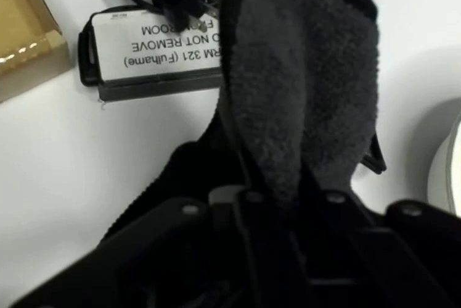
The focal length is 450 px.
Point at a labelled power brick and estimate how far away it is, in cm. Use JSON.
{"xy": [143, 60], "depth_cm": 26.3}
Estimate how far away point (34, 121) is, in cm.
27.2
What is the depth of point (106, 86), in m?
0.257
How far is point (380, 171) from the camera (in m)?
0.285
